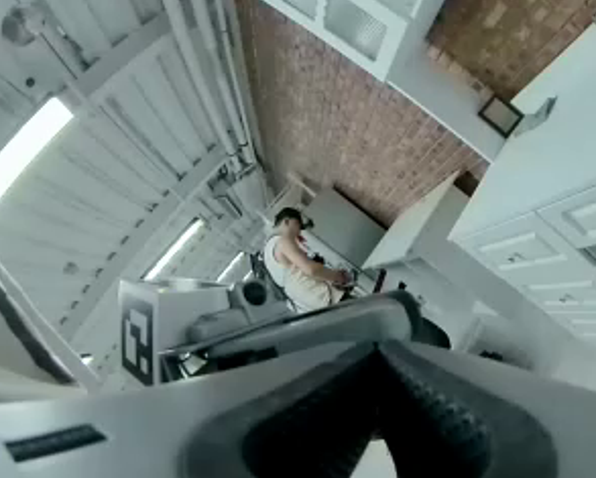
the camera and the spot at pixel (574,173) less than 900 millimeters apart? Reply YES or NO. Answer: YES
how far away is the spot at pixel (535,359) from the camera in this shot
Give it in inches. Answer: 42.2 inches.
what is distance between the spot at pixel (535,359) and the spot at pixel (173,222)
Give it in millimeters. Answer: My estimate is 4107 millimeters.
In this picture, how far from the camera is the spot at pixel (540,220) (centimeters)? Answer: It's 52.5 centimeters away.
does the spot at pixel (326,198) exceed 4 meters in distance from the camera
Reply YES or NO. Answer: NO
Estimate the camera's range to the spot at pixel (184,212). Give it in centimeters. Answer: 420.0 centimeters or so.
